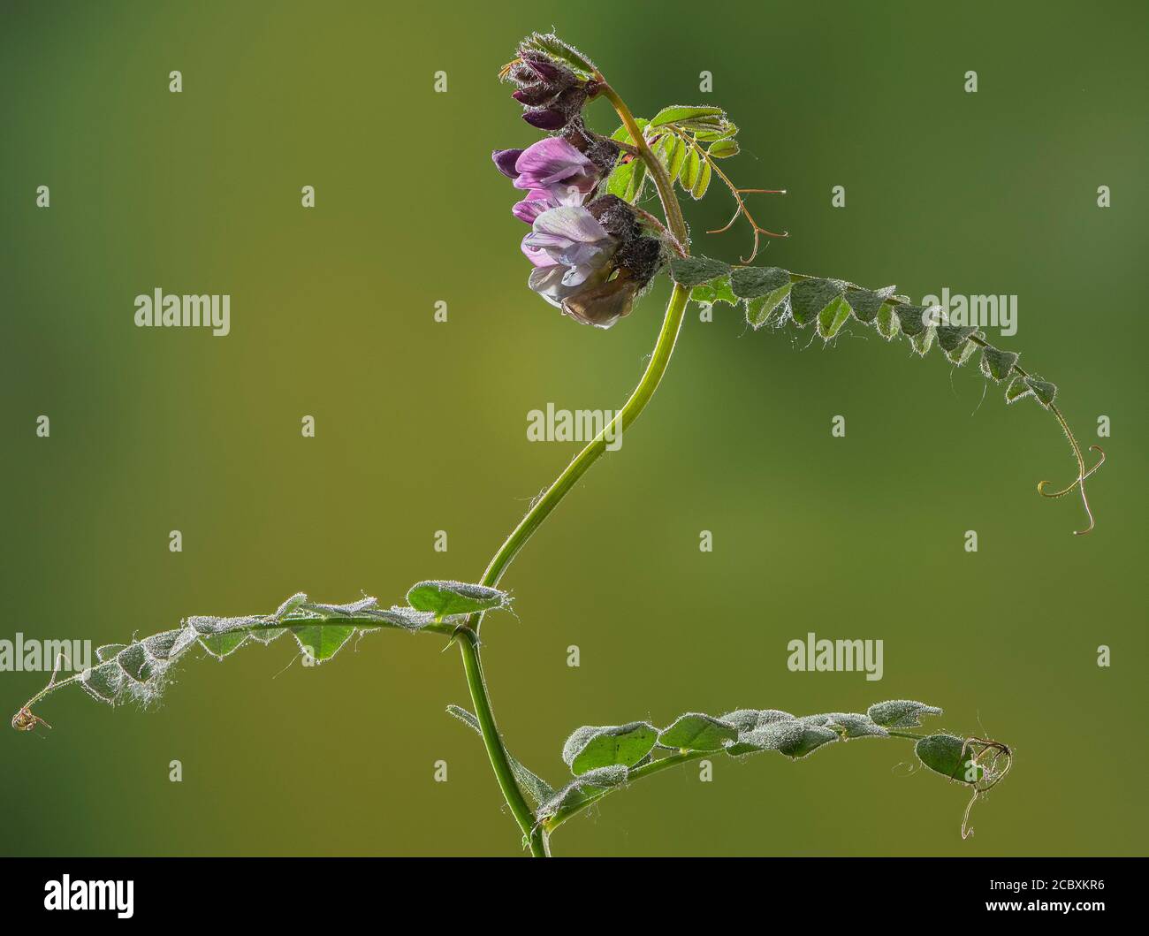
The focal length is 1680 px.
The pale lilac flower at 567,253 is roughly 1.0 centimeters across.
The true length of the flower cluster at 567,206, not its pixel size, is 3.1 centimeters.
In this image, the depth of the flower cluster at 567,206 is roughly 18.1 centimeters.
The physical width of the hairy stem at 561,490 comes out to 0.2 centimeters.
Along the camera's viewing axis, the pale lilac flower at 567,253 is 17.9 centimeters out.
